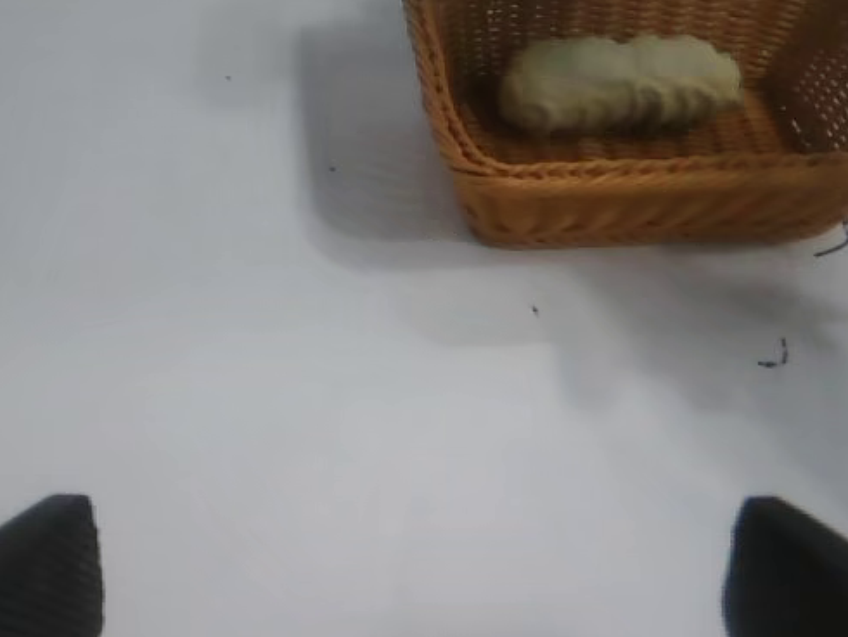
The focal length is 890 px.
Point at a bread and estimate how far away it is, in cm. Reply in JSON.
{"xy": [591, 85], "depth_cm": 46.1}
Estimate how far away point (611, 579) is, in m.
0.35
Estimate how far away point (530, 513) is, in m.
0.36
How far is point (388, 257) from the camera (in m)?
0.44
